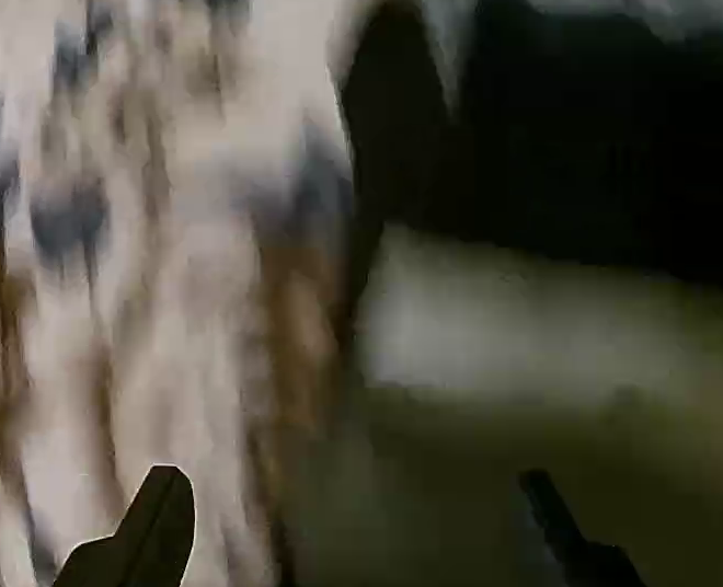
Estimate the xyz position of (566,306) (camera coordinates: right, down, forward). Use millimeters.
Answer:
(59, 4, 187)

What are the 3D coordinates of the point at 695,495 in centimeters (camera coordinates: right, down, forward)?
(9.7, 5.8, 17.1)

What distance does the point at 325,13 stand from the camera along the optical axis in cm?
21.9

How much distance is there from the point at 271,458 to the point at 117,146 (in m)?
0.133

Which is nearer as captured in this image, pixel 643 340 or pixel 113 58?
pixel 643 340

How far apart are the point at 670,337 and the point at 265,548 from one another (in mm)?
145

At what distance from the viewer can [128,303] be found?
0.785 feet

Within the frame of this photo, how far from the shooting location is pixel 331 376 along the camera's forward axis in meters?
0.210

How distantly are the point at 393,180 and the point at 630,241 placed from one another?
7.4cm

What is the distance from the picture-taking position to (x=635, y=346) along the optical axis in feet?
0.591

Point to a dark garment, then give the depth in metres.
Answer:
(680, 176), 0.178 metres

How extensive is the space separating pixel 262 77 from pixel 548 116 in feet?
0.326

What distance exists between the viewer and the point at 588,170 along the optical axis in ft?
0.613

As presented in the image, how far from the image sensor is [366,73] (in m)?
0.211

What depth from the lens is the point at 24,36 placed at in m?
0.271

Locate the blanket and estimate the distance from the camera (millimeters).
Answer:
[1, 176], 269 millimeters

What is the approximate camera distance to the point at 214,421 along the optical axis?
0.734 ft

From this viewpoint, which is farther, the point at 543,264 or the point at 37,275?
the point at 37,275
